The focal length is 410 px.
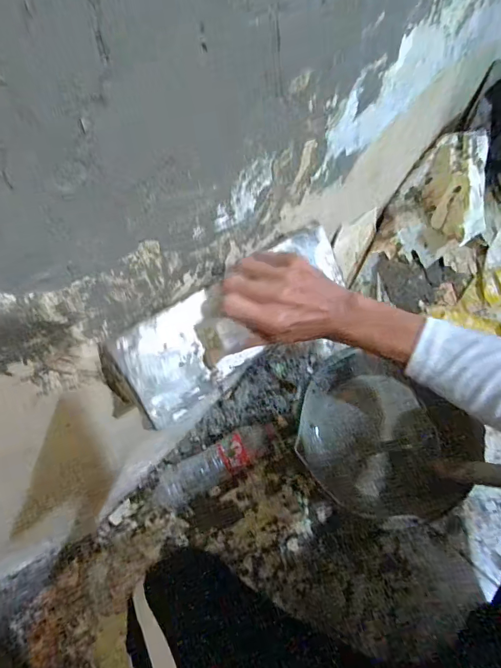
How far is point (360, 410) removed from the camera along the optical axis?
71.9cm

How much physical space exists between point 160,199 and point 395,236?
0.61 meters

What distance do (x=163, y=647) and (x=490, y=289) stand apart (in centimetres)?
82.8

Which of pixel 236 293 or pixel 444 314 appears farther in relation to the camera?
pixel 444 314

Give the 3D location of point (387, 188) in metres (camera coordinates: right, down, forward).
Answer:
(0.272, -0.289, 0.816)

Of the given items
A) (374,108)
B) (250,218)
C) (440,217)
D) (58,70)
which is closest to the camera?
(58,70)

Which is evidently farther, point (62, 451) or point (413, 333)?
point (62, 451)

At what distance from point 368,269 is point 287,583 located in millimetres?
621

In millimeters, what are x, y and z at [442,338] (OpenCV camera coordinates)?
(189, 4, 404)

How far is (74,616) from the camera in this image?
2.297 feet

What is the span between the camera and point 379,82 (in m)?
0.52

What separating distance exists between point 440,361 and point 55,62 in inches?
15.17

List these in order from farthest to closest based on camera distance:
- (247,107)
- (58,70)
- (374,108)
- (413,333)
(374,108), (413,333), (247,107), (58,70)

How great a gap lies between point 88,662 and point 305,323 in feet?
2.27

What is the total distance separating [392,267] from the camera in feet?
2.79

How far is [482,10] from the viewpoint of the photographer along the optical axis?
63.1 centimetres

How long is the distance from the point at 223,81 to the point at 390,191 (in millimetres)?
610

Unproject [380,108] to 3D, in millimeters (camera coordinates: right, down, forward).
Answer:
(178, -309, 564)

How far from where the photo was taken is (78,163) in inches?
10.88

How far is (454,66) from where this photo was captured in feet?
2.22

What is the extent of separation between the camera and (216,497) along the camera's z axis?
2.449 ft

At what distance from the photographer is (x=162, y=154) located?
0.33 m

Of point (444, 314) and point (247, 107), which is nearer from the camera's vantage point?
point (247, 107)
